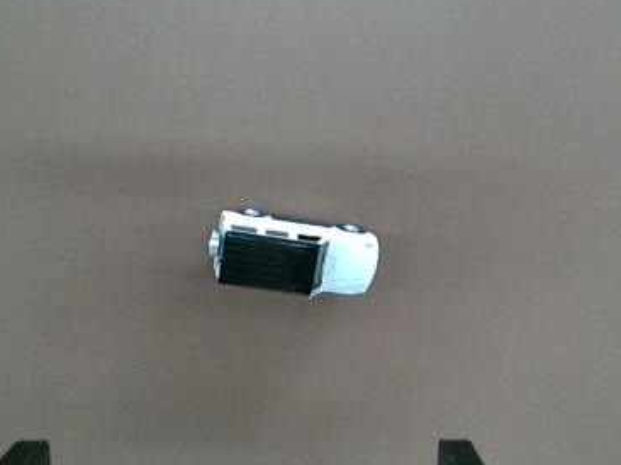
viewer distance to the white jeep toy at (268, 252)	48.0cm.
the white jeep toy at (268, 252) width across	5.6cm.
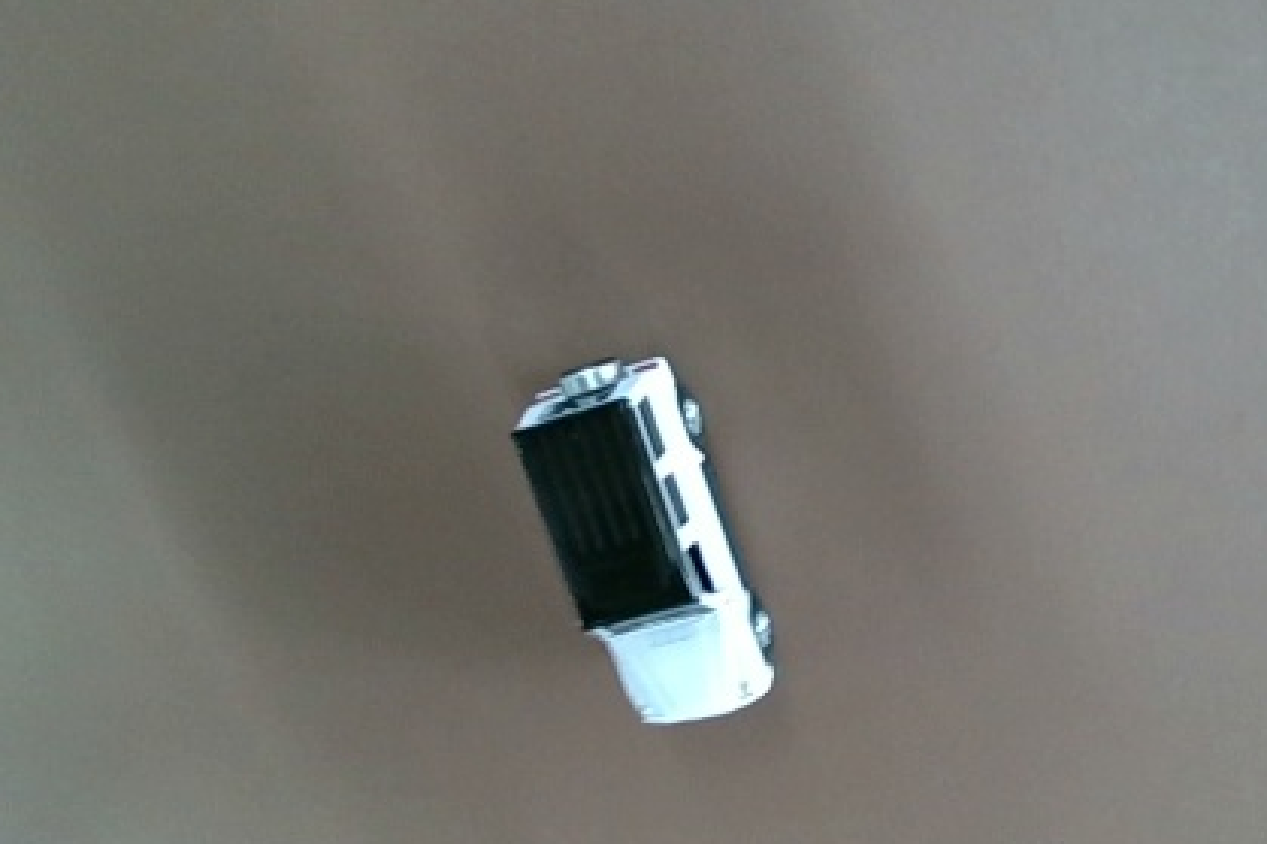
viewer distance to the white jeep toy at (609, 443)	36.6cm.
